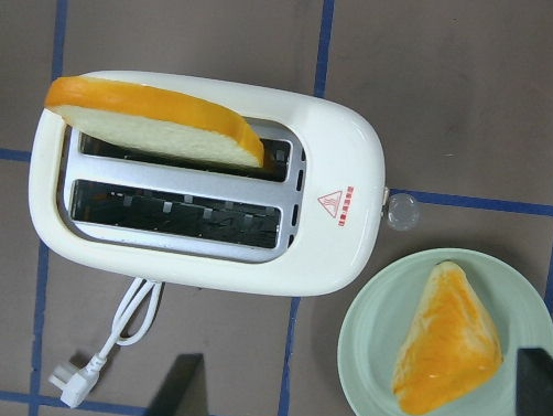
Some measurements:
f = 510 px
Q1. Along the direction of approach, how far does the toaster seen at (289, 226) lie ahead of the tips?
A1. Approximately 0.160m.

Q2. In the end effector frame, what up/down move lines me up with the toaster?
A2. Up: 0.013m.

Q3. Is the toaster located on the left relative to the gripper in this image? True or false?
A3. True.

